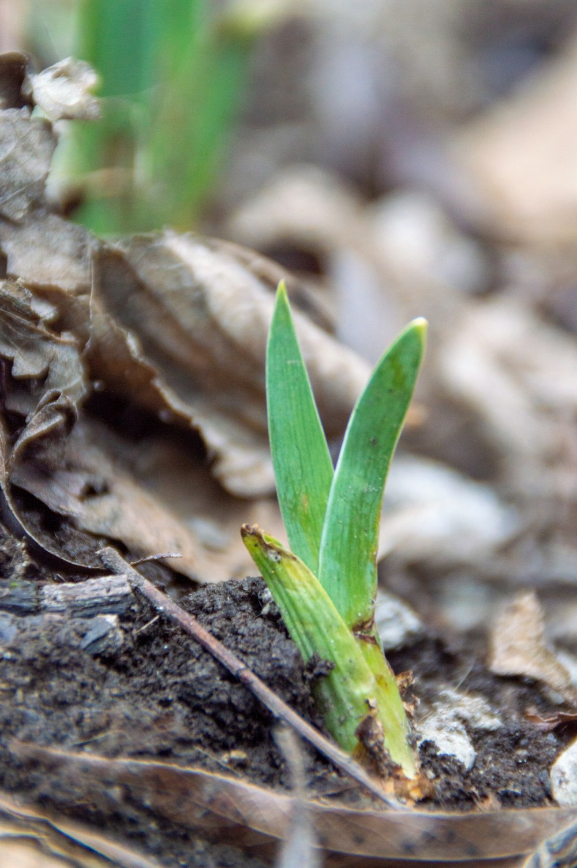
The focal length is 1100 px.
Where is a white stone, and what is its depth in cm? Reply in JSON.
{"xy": [448, 738], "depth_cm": 14.1}
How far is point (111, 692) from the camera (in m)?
0.13
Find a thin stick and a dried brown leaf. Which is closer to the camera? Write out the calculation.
Thin stick: pixel (244, 674), depth ≈ 12.8 cm
Dried brown leaf: pixel (215, 346), depth ≈ 18.6 cm
Comparison: 12.8 < 18.6
Answer: thin stick
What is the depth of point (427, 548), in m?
0.23
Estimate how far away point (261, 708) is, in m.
0.13
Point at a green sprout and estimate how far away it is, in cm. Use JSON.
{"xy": [338, 535], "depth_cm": 13.4}
